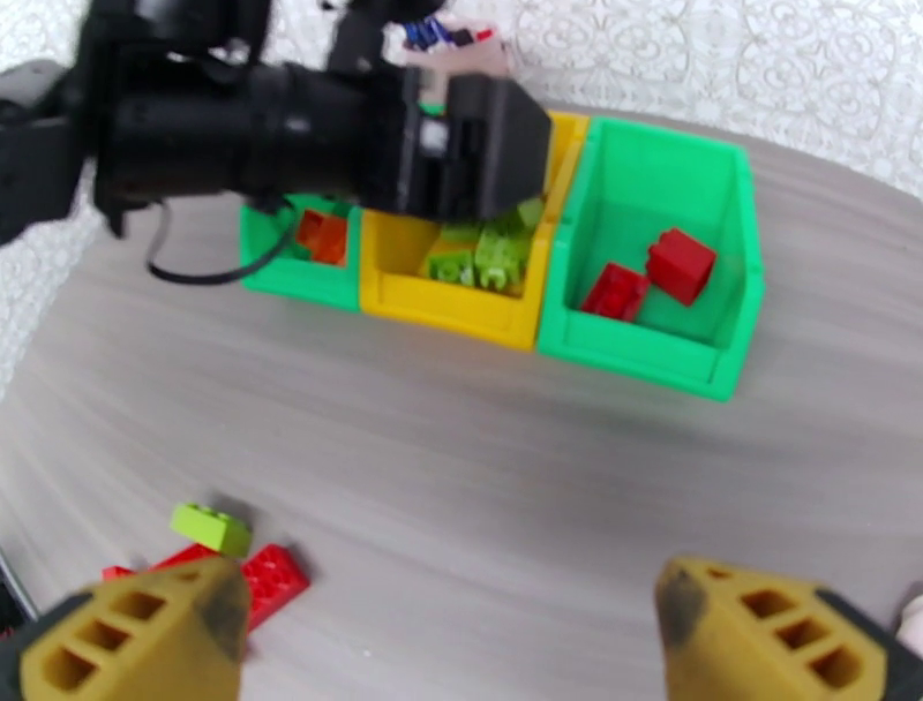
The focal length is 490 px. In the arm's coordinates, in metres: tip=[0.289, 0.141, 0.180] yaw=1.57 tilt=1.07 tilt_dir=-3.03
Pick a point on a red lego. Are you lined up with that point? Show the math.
Red lego: pixel (681, 264)
Spot straight below the gripper: (526, 615)
Offset right in the picture ≈ 0.120 m
Offset up in the picture ≈ 0.195 m
Picture right, in the arm's axes = (cos(yaw), sin(yaw)) = (cos(1.57), sin(1.57)) = (0.001, 1.000)
Picture up, in the arm's axes = (-sin(yaw), cos(yaw)) = (-1.000, 0.001)
Move = offset right × picture right + offset up × picture up = 0.120 × (0.001, 1.000) + 0.195 × (-1.000, 0.001) = (-0.195, 0.120) m
Goal = tip + move = (0.289, 0.141) + (-0.195, 0.120) = (0.094, 0.261) m
Length of the move = √((-0.195)² + 0.120²) = 0.229 m
Lined up (within 0.02 m)? 0.229 ≥ 0.02, so no
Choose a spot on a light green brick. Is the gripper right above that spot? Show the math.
Light green brick: pixel (207, 527)
Spot straight below the gripper: (526, 615)
Offset right in the picture ≈ -0.190 m
Offset up in the picture ≈ 0.043 m
Picture right, in the arm's axes = (cos(yaw), sin(yaw)) = (cos(1.57), sin(1.57)) = (0.001, 1.000)
Picture up, in the arm's axes = (-sin(yaw), cos(yaw)) = (-1.000, 0.001)
Move = offset right × picture right + offset up × picture up = -0.190 × (0.001, 1.000) + 0.043 × (-1.000, 0.001) = (-0.043, -0.190) m
Goal = tip + move = (0.289, 0.141) + (-0.043, -0.190) = (0.246, -0.049) m
Length of the move = √((-0.043)² + (-0.190)²) = 0.195 m
Lined up (within 0.02 m)? 0.195 ≥ 0.02, so no
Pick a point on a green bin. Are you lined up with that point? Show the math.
Green bin: pixel (645, 181)
Spot straight below the gripper: (526, 615)
Offset right in the picture ≈ 0.120 m
Offset up in the picture ≈ 0.285 m
Picture right, in the arm's axes = (cos(yaw), sin(yaw)) = (cos(1.57), sin(1.57)) = (0.001, 1.000)
Picture up, in the arm's axes = (-sin(yaw), cos(yaw)) = (-1.000, 0.001)
Move = offset right × picture right + offset up × picture up = 0.120 × (0.001, 1.000) + 0.285 × (-1.000, 0.001) = (-0.285, 0.120) m
Goal = tip + move = (0.289, 0.141) + (-0.285, 0.120) = (0.004, 0.261) m
Length of the move = √((-0.285)² + 0.120²) = 0.309 m
Lined up (within 0.02 m)? 0.309 ≥ 0.02, so no
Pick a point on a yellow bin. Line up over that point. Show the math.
Yellow bin: pixel (396, 242)
Spot straight below the gripper: (526, 615)
Offset right in the picture ≈ -0.067 m
Offset up in the picture ≈ 0.231 m
Picture right, in the arm's axes = (cos(yaw), sin(yaw)) = (cos(1.57), sin(1.57)) = (0.001, 1.000)
Picture up, in the arm's axes = (-sin(yaw), cos(yaw)) = (-1.000, 0.001)
Move = offset right × picture right + offset up × picture up = -0.067 × (0.001, 1.000) + 0.231 × (-1.000, 0.001) = (-0.231, -0.067) m
Goal = tip + move = (0.289, 0.141) + (-0.231, -0.067) = (0.058, 0.074) m
Length of the move = √((-0.231)² + (-0.067)²) = 0.241 m
Lined up before the move (within 0.02 m)? 0.241 ≥ 0.02, so no
